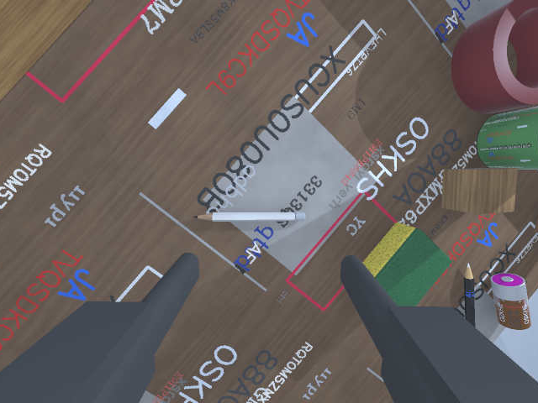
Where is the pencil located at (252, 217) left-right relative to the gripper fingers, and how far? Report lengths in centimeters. left by 1.9 cm
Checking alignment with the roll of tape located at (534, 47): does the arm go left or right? right
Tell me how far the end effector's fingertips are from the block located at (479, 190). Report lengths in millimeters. 258 mm
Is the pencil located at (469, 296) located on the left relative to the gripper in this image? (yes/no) no
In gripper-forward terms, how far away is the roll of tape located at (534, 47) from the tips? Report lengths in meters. 0.193 m
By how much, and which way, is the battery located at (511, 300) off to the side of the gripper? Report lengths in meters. right by 0.295 m
